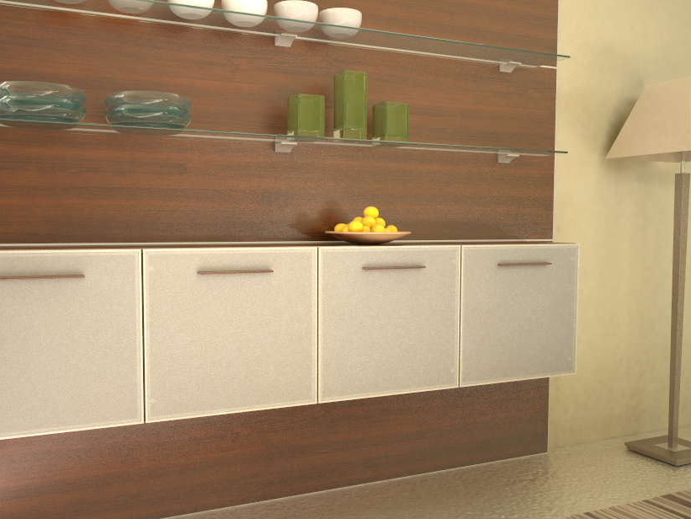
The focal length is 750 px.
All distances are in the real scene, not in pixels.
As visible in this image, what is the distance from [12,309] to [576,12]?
2.86m

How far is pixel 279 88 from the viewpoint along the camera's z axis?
293 cm

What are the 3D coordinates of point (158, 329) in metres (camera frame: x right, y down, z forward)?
(-0.61, 0.23, 2.42)

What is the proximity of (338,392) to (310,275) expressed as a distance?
1.46 feet

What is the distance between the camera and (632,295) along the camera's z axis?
3.89m

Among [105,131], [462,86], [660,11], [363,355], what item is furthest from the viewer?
[660,11]

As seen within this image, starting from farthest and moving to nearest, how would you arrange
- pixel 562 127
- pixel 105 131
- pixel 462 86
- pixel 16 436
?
pixel 562 127
pixel 462 86
pixel 105 131
pixel 16 436

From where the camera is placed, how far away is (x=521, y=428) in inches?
140

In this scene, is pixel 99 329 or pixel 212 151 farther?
pixel 212 151

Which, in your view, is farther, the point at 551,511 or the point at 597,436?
the point at 597,436

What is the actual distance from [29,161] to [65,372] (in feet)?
2.48

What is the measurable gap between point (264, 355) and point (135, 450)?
2.10 feet

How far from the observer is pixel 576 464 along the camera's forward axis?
346cm

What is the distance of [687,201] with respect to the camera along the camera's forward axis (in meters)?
3.55

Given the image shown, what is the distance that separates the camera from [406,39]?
292 centimetres

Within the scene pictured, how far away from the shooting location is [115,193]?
2678mm

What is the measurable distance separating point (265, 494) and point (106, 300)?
1.12 metres

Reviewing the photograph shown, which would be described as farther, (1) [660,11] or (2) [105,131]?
(1) [660,11]

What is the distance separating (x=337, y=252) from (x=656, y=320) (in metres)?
2.15

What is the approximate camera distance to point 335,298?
8.86ft

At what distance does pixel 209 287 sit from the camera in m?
2.49

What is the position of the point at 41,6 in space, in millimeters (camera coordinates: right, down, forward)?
(-1010, -840, 2504)

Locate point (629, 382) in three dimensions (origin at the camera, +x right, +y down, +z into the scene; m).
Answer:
(1.49, 0.64, 3.91)
